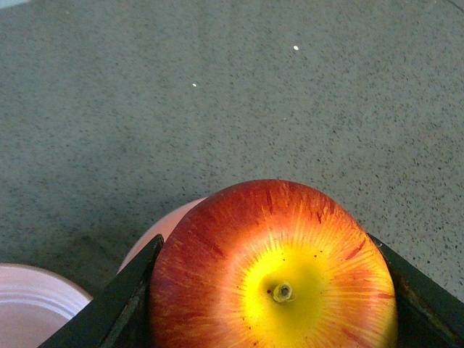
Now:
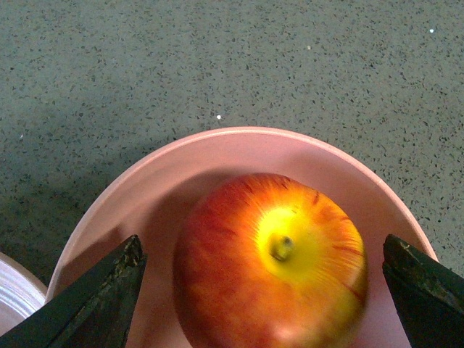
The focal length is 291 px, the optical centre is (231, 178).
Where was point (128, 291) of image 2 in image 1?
on the gripper
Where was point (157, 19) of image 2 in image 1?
[170, 101]
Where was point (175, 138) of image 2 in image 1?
[183, 193]
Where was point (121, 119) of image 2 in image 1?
[144, 180]
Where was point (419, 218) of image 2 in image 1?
hidden
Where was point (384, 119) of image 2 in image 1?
[344, 173]
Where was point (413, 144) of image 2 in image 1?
[366, 192]
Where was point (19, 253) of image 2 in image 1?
[73, 280]
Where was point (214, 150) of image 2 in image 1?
hidden
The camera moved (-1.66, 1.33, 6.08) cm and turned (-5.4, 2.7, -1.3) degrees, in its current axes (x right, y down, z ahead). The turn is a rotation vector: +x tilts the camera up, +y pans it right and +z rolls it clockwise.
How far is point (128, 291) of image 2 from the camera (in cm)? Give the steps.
Same point in image 1: it moves with the camera, so can't triangulate
Depth: about 8.6 cm
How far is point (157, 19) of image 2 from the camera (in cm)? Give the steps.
Same point in image 1: (170, 101)
Lens distortion: small
With the camera's turn undone = (170, 101) rotated by (5.4, -2.7, 1.3) degrees = (156, 68)
Disparity in y = 68 - 19 = 49 px
Pixels from centre = 68 - 178 = -110 px
Depth = (focal length * move down - pixels from centre * move ahead) / disparity = (291 * 1.33 - (-110) * 6.08) / 49 = (387.03 - (-668.8)) / 49 = 1055.83 / 49 = 21.5 cm
